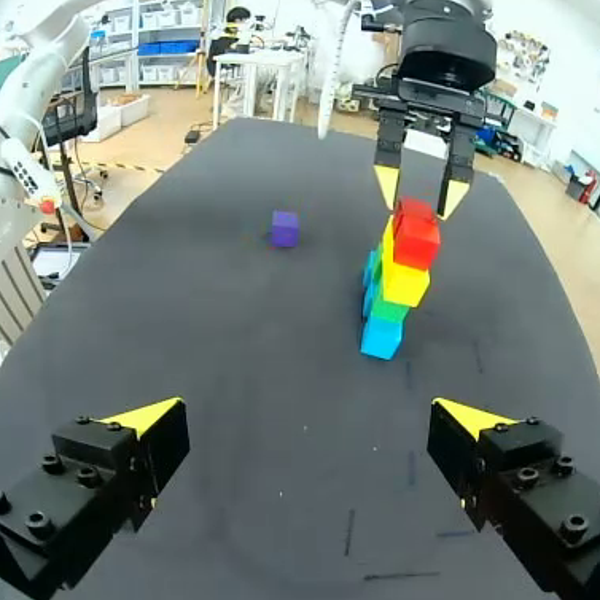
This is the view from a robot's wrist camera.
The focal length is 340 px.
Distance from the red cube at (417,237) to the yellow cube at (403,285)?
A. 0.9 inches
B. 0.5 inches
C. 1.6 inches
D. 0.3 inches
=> C.
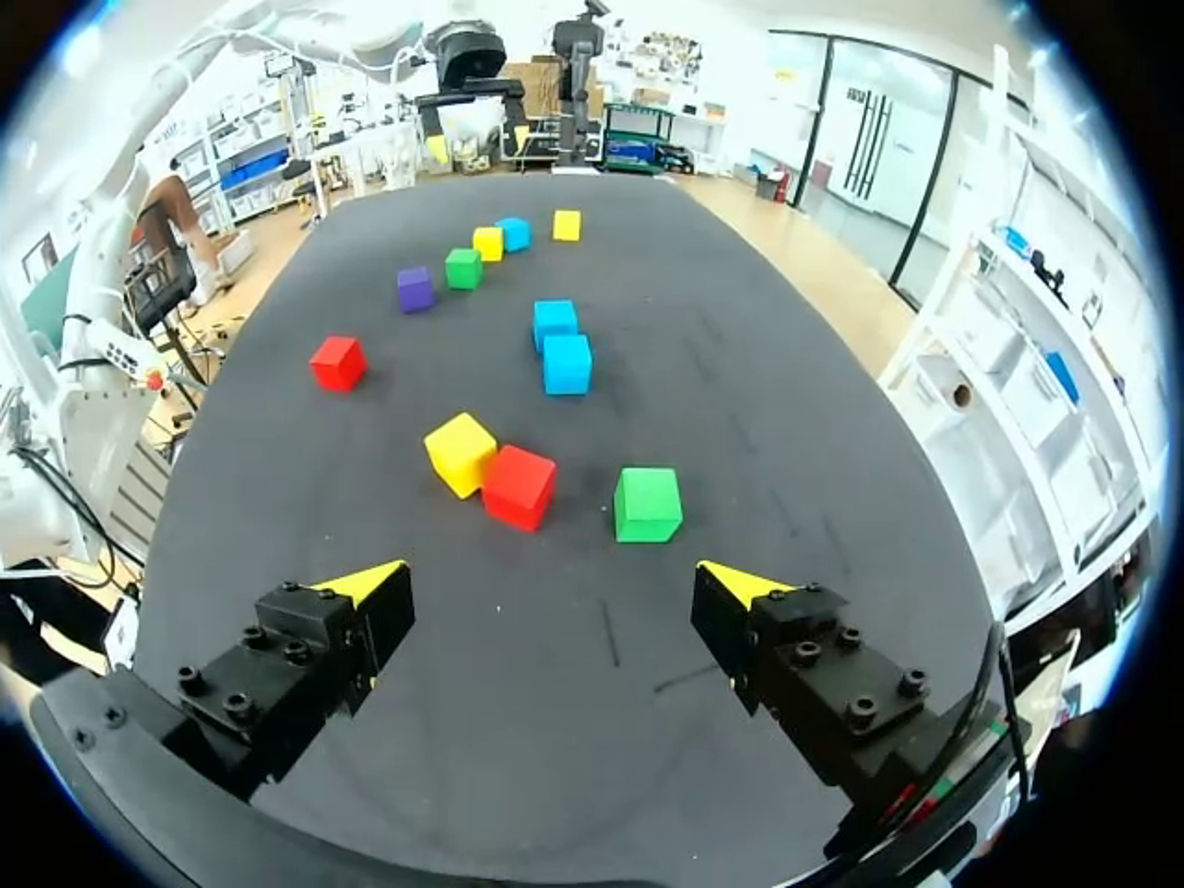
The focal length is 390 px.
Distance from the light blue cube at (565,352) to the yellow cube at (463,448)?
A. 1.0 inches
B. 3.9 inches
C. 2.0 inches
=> B.
